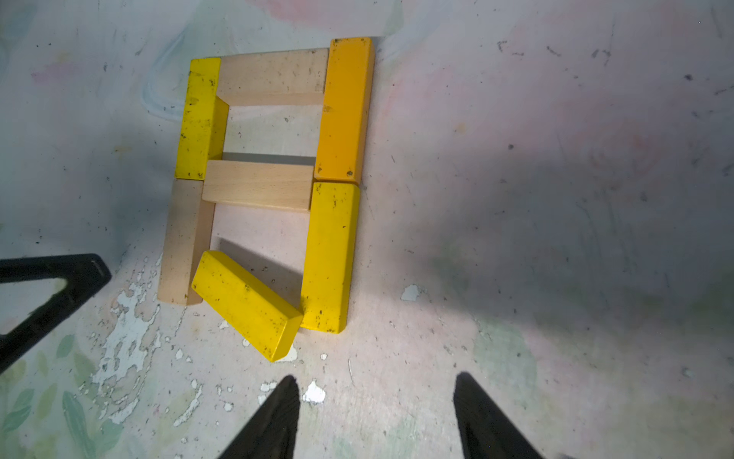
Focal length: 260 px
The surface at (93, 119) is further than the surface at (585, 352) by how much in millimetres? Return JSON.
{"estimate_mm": 108}
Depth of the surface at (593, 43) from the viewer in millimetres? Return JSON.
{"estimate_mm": 157}
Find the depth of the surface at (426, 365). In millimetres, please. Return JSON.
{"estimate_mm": 166}
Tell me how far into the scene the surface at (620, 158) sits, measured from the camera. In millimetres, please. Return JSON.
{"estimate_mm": 149}
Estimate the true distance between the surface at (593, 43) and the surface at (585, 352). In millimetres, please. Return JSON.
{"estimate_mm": 172}
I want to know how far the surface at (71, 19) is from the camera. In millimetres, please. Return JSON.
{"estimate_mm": 272}
